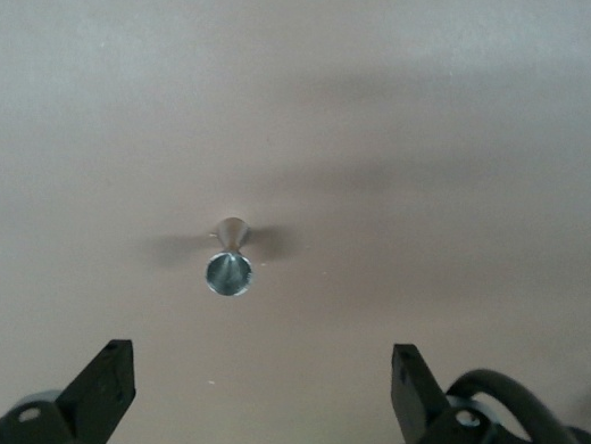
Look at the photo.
Prompt: How far do I shift left or right to line up with the jigger @ (229, 261)?
1: 0.054 m left 2: 0.054 m right
Response: 1

Prompt: How far forward of the tool tip is the jigger @ (229, 261), along the tool axis?
1: 0.626 m 2: 0.287 m
Response: 2

